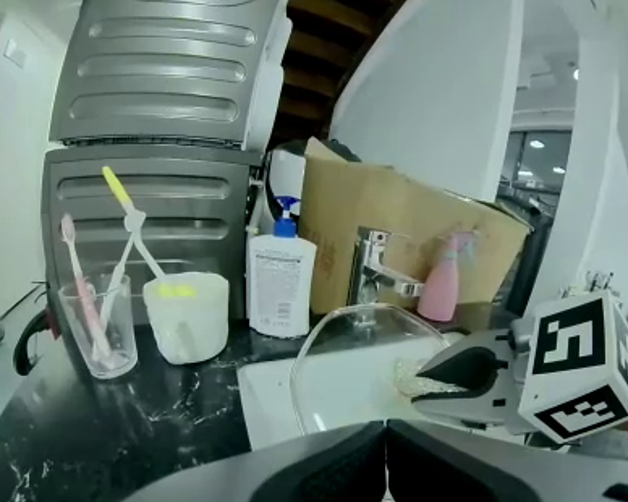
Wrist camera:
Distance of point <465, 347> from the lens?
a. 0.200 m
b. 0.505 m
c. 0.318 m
a

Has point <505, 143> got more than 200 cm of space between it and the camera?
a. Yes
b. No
b

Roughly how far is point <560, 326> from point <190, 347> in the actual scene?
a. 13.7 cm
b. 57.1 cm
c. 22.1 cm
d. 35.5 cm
d

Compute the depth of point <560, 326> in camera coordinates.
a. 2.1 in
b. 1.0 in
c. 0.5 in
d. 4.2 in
d

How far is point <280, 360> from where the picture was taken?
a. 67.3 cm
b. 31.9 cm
b

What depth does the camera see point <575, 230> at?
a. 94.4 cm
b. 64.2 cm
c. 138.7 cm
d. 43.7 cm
a

